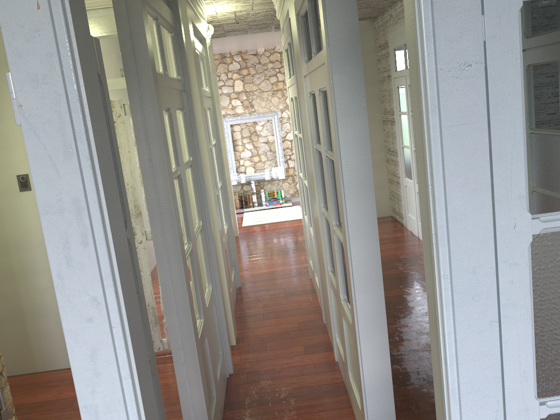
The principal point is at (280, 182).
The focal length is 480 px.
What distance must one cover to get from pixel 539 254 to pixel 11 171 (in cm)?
377

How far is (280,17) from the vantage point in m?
4.91

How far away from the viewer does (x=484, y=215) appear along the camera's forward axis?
3.29 ft

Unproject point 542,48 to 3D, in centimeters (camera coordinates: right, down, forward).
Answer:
(53, -27, 98)

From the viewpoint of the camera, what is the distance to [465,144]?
0.98 m

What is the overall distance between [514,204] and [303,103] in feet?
8.95

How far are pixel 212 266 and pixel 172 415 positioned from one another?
3.28 ft

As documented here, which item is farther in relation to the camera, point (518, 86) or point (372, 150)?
point (372, 150)

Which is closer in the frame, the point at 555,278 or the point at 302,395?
the point at 555,278

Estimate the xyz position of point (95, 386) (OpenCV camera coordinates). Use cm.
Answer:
(-39, 43, 102)

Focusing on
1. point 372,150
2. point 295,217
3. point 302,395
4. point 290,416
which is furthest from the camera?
point 295,217

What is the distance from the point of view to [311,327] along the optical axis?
164 inches

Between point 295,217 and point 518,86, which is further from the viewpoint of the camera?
point 295,217

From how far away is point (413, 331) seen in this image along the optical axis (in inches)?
153

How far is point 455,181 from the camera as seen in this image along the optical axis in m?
0.99

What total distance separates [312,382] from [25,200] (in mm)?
2572

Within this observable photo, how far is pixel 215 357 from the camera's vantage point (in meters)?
3.17

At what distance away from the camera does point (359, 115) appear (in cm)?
216

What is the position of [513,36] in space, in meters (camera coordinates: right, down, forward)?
(0.46, -0.29, 0.96)

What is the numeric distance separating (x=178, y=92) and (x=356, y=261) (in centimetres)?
154

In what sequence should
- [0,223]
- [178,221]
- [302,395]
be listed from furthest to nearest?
[0,223] > [302,395] > [178,221]

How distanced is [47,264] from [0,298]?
0.48 m

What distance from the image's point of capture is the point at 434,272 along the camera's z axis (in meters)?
1.06
